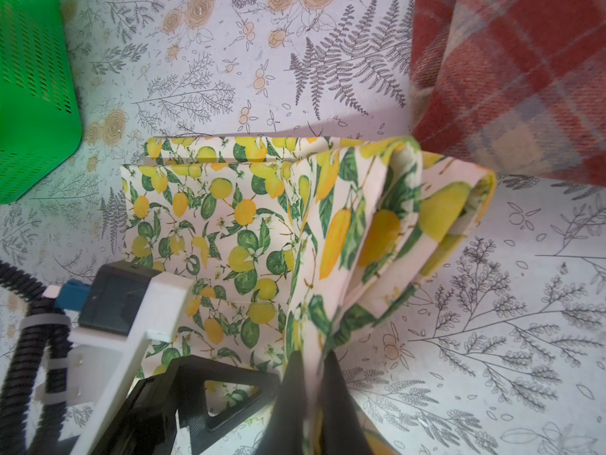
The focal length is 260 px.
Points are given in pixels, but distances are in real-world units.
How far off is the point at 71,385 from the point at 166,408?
0.052 meters

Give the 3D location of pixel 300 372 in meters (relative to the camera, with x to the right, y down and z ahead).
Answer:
(0.000, 0.043, 0.082)

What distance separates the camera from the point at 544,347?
16.0 centimetres

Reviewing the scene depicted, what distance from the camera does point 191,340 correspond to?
0.258 m

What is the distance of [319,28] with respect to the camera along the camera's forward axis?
0.234 meters

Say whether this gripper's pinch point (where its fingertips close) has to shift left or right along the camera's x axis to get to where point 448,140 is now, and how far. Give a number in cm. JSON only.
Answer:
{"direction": "right", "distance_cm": 8.4}

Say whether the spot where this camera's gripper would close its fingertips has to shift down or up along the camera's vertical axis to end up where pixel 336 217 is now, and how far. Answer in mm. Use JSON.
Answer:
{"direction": "up", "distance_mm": 52}

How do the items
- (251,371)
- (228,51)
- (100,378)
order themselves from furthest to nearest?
1. (228,51)
2. (251,371)
3. (100,378)

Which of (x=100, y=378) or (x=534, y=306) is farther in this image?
(x=534, y=306)

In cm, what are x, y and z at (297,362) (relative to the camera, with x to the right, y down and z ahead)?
(-0.2, 4.2, 8.7)

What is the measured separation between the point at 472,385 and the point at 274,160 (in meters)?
0.223

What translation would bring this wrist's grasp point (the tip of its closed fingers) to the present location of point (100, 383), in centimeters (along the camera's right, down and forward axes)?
(-10.8, 2.7, 4.4)

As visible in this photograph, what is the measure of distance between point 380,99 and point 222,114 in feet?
0.533

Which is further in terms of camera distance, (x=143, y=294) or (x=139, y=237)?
(x=139, y=237)

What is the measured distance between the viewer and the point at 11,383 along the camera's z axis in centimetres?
11.9

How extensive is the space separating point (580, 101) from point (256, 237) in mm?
229

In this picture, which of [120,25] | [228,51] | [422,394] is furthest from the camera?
[120,25]

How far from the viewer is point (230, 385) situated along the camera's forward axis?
0.239 meters

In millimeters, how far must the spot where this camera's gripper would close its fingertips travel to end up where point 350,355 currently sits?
126

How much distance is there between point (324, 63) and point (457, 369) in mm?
256

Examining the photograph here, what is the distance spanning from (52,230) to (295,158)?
37.6cm

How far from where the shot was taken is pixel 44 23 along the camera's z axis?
0.351 meters

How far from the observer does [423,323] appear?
188 millimetres

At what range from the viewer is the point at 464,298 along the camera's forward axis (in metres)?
0.179

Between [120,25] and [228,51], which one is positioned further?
[120,25]

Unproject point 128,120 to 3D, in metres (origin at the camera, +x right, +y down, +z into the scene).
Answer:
(-0.216, -0.125, 0.326)

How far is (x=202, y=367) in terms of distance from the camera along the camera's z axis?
0.209 metres
